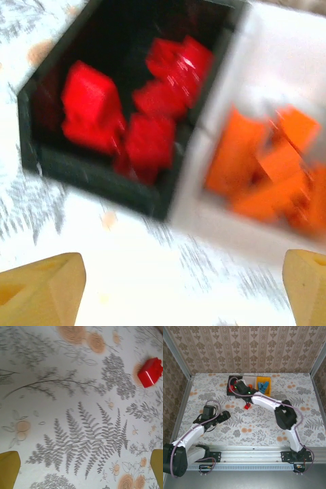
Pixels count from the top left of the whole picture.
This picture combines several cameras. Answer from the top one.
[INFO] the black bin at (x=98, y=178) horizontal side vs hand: left
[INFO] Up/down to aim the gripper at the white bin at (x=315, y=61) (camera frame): up
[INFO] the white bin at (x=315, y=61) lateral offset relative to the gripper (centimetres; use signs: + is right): +11
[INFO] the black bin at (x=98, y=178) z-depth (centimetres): 18
